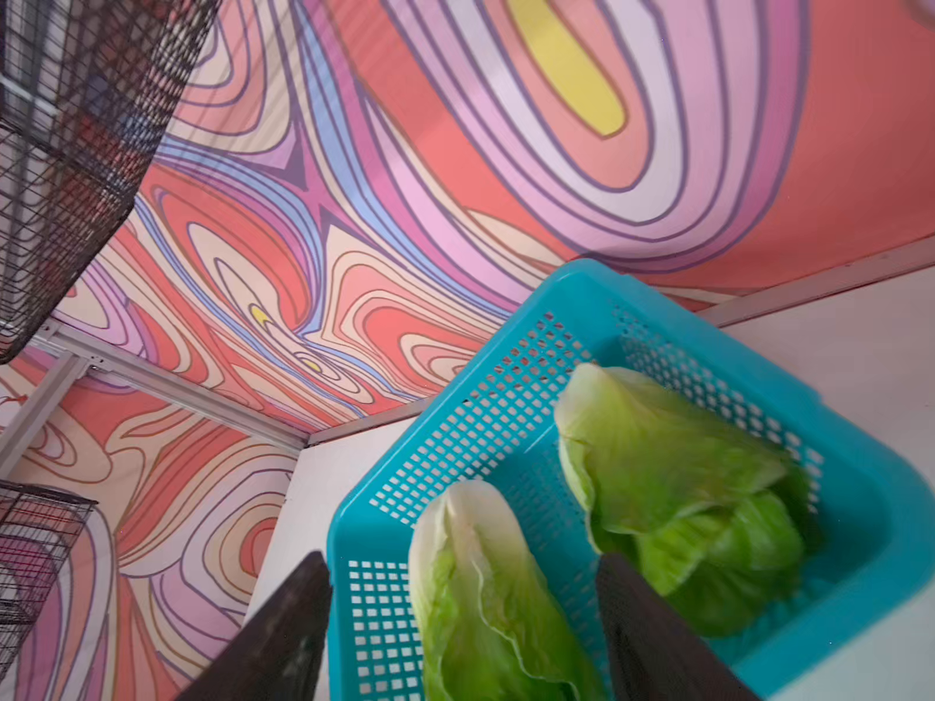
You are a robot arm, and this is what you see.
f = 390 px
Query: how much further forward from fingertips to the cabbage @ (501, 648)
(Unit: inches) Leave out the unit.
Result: 3
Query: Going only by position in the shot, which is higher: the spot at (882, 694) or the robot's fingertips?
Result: the robot's fingertips
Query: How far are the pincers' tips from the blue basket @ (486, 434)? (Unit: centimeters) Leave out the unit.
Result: 30
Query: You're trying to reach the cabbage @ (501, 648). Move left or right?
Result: right
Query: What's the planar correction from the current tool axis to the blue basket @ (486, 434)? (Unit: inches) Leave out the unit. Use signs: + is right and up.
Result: 1, -6
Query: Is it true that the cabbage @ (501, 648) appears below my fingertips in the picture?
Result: yes
